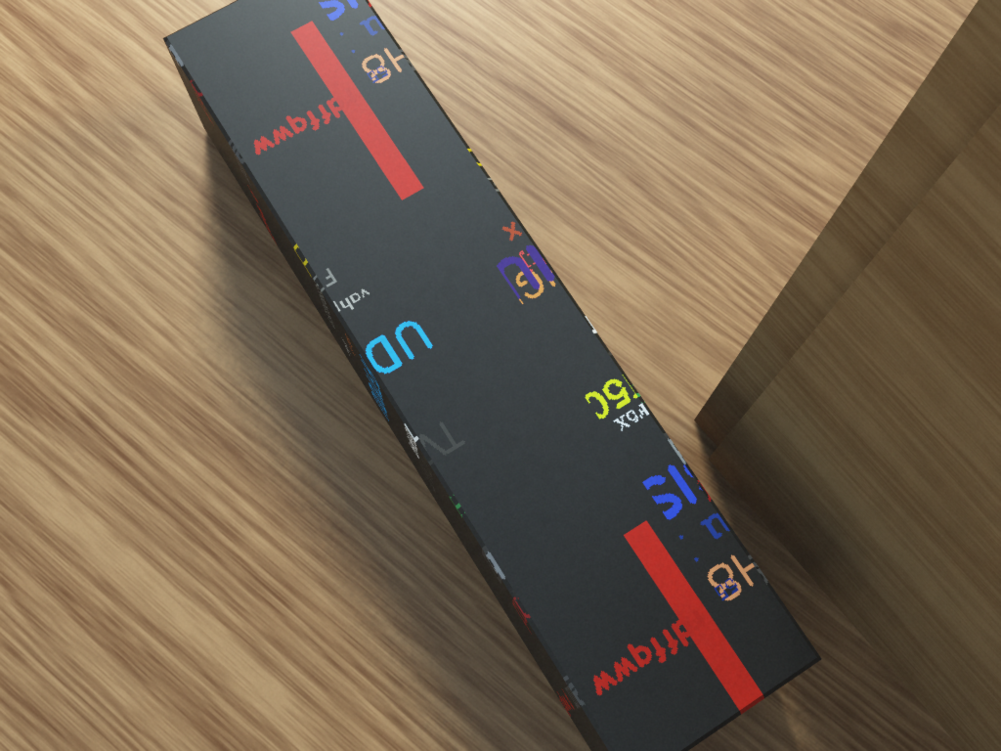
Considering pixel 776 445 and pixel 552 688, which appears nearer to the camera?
pixel 776 445

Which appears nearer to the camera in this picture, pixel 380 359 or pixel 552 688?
pixel 380 359

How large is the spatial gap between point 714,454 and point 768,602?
50 mm

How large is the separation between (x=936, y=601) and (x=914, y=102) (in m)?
0.109

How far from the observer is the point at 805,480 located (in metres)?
0.225

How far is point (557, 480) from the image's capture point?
0.223m

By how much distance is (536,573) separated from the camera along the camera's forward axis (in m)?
0.218

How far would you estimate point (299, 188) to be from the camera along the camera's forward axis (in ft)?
0.785

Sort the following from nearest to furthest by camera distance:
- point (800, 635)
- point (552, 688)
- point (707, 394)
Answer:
point (800, 635) < point (552, 688) < point (707, 394)

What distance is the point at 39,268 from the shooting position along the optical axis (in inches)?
10.90

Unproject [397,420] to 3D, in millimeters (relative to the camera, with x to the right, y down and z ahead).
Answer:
(-21, 9, 237)

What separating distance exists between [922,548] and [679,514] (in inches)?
1.72

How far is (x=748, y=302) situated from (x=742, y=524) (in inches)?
2.08

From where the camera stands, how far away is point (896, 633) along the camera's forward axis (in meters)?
0.236

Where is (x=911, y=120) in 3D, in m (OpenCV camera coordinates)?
(0.047, -0.029, 0.135)

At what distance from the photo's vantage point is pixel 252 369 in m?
0.271

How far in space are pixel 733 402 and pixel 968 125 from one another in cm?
11.7

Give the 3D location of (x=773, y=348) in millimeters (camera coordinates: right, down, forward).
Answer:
(48, -5, 207)

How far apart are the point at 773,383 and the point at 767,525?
63 millimetres

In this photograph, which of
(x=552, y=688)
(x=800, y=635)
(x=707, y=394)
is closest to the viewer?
(x=800, y=635)

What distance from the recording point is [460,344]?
23.0 centimetres

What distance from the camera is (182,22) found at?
29.7 cm
